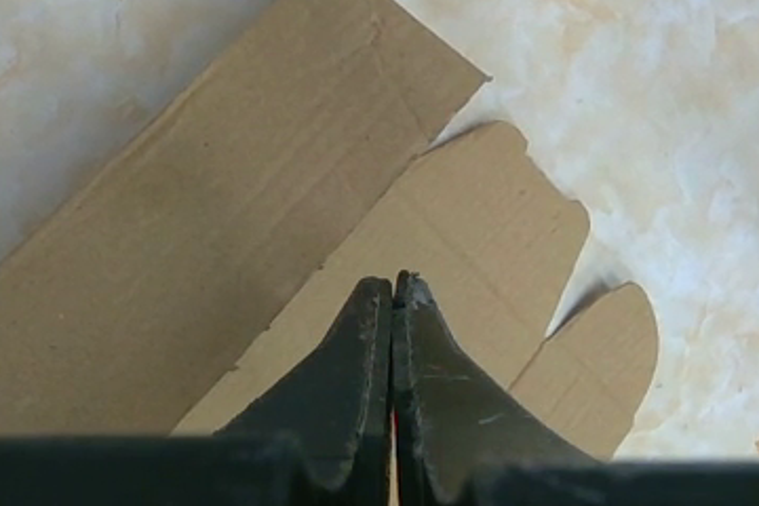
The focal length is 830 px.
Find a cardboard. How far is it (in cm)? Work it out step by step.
Position in the image: (112, 319)
Opposite edges: (125, 150), (279, 311)
Size in the image = sqrt((279 - 125)**2 + (311 - 150)**2) = 223 px
Actual size ~ 4.8 cm
Depth = focal length * actual size / size in the image = 830 * 4.8 / 223 = 17.9 cm
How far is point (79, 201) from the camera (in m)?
0.173
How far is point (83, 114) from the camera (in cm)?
25.8
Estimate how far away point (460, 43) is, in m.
0.308
